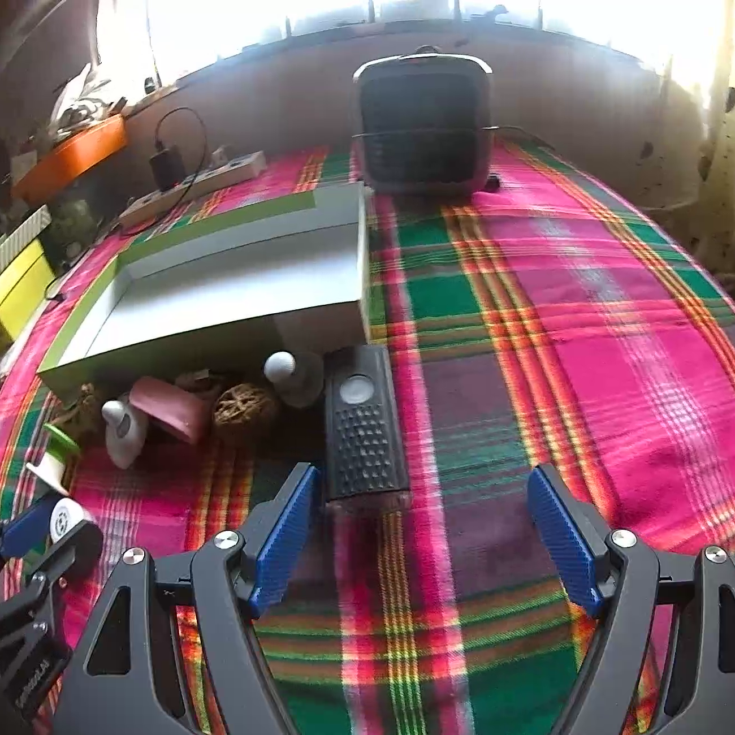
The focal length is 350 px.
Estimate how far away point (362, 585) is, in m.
0.102
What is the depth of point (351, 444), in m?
0.112
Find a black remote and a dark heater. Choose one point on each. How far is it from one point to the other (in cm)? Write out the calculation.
Black remote: pixel (363, 424), depth ≈ 11.7 cm
Dark heater: pixel (424, 130), depth ≈ 22.7 cm
Offset across the image ≈ 21.5 cm
Depth offset = 22.7 - 11.7 = 11.0 cm
Straight-line distance = √(offset across the image² + depth offset²) = √(21.5² + 11.0²) = 24.2 cm
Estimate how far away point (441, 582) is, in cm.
10.2
